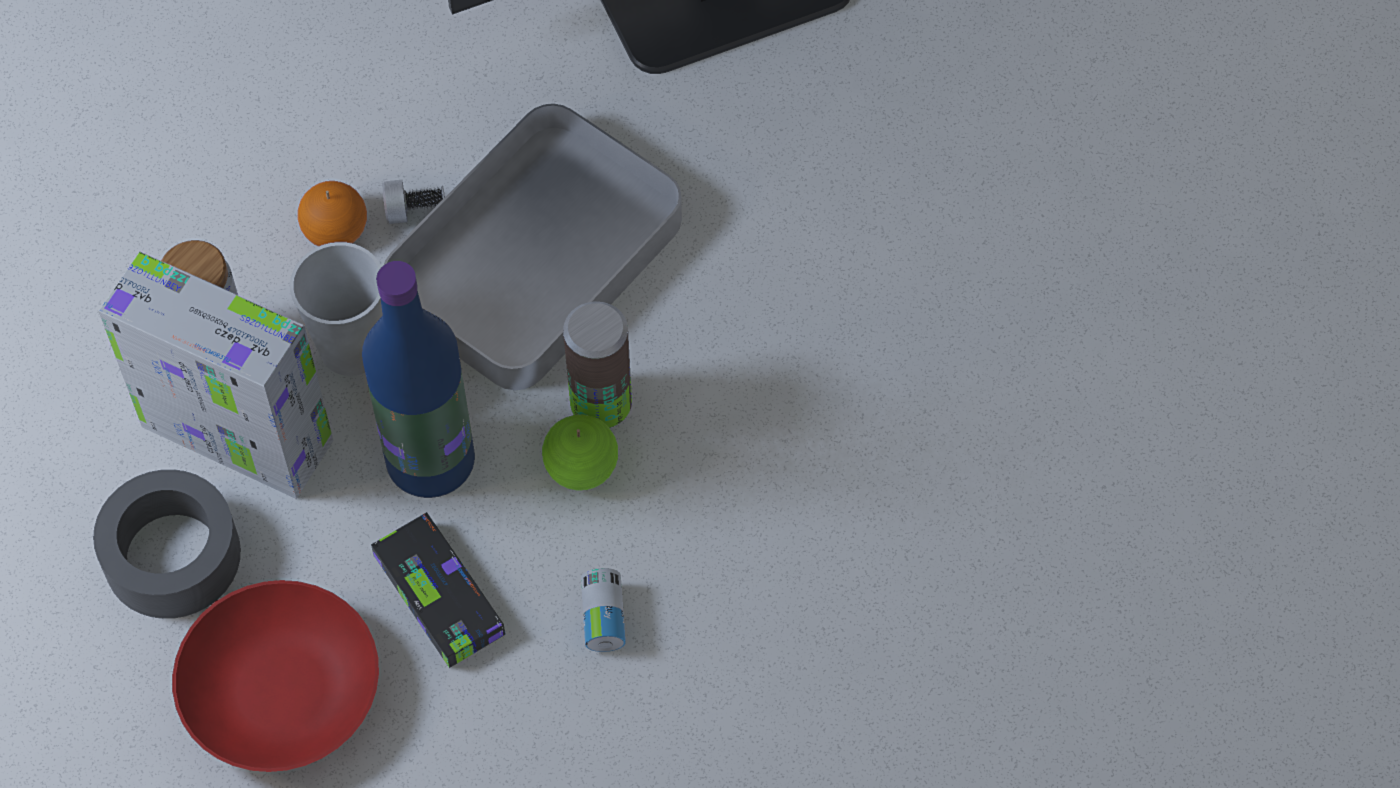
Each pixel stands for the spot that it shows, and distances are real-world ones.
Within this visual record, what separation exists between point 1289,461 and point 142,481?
96.2 cm

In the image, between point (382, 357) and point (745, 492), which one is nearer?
point (382, 357)

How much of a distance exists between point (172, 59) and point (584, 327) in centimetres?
54.6

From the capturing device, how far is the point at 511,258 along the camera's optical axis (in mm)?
2574

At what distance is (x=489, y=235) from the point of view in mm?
2586

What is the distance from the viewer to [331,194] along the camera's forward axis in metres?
2.544

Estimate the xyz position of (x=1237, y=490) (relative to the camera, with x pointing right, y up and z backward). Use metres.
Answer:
(0.453, -0.081, -2.467)

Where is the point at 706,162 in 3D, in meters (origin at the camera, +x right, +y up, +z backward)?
(0.006, 0.207, -2.624)

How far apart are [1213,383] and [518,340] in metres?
0.599

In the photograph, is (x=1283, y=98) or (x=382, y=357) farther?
(x=1283, y=98)

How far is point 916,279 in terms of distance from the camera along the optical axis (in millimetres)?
2566

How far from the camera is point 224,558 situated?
2.392m

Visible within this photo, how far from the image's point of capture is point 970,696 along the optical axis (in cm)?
238.0

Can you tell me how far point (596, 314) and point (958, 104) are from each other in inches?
17.86

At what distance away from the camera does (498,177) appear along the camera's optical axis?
8.576 ft

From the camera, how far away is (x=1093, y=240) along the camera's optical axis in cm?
258.3

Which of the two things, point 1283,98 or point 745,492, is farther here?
point 1283,98
